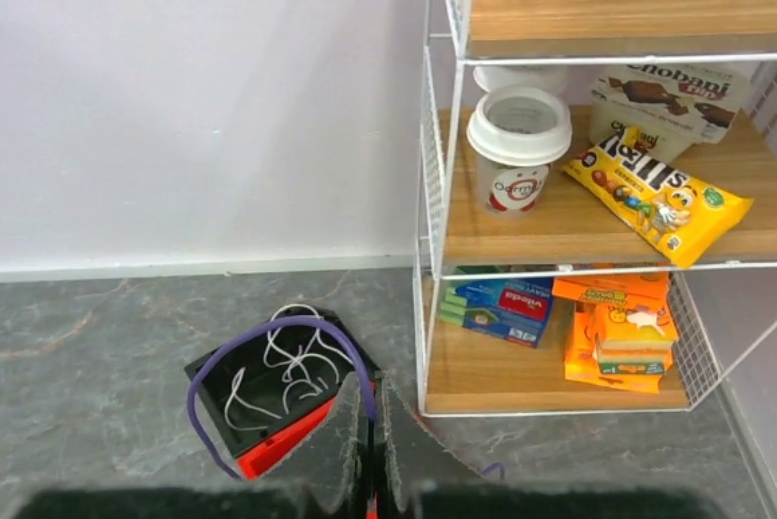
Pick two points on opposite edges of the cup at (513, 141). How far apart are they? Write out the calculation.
Real span ≈ 8.8 cm
Edges: (481, 203), (542, 90)
Span in the image = √((542 − 481)² + (203 − 90)²) = 128 px
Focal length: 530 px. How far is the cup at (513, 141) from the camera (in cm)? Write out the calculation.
Depth = focal length × real span ÷ span in the image = 530 × 8.8 ÷ 128 = 36.4 cm
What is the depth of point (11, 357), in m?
0.647
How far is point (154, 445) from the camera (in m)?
0.576
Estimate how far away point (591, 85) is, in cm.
41.8
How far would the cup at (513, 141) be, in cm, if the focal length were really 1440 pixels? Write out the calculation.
Depth = focal length × real span ÷ span in the image = 1440 × 8.8 ÷ 128 = 99.0 cm
